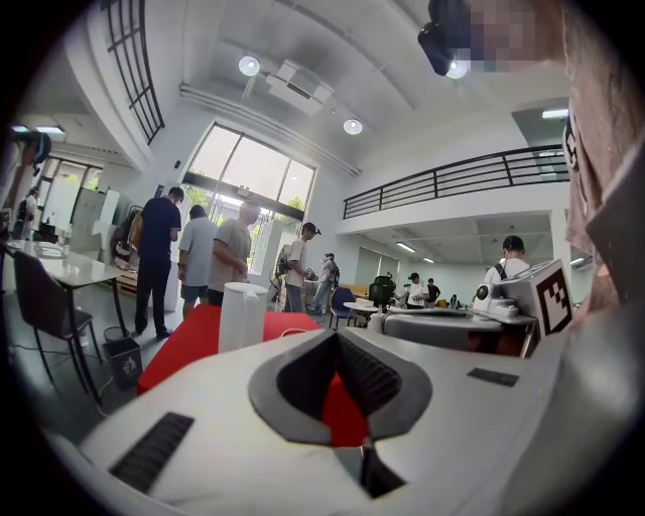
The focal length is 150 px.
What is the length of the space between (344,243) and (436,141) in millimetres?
3492

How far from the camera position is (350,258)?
4.670 m

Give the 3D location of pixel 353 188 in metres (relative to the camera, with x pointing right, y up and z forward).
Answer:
(0.754, 1.985, 4.299)

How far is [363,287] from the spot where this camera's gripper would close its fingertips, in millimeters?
5145

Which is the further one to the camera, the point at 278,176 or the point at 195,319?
the point at 278,176

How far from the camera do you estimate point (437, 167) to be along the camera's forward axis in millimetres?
2292

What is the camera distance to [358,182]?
416.5 centimetres

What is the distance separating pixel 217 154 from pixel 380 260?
5.942 metres

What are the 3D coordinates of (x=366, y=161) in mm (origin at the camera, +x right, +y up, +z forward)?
(1134, 2776, 4019)

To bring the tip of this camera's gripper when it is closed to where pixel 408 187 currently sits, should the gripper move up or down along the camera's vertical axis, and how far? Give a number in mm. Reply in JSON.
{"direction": "up", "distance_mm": 1478}

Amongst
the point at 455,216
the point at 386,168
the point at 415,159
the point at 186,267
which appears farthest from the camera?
the point at 386,168

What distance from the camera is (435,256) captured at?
487.6cm

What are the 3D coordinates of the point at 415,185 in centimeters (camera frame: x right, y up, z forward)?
(179.8, 142.3, 270.6)

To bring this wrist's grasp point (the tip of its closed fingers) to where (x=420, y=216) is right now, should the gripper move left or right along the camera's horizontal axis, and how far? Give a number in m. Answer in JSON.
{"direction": "right", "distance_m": 1.677}

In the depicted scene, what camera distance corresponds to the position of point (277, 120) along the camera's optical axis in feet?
9.234

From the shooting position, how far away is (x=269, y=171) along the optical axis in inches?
132.25

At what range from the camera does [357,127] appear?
2.859 meters

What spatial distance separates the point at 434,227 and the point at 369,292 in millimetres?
2026

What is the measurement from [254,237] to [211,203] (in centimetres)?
125.1

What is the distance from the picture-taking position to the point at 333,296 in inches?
89.12

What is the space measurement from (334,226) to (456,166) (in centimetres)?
319.5

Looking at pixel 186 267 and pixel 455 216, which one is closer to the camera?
pixel 186 267

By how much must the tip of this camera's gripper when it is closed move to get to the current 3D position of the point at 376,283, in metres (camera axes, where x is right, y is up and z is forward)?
(0.731, -0.385, 2.127)

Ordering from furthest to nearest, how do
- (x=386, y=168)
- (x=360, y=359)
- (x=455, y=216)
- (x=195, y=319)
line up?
1. (x=386, y=168)
2. (x=455, y=216)
3. (x=195, y=319)
4. (x=360, y=359)

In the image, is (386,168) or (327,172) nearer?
(386,168)

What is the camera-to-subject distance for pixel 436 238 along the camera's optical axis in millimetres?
3257

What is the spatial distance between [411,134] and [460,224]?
98.46 inches
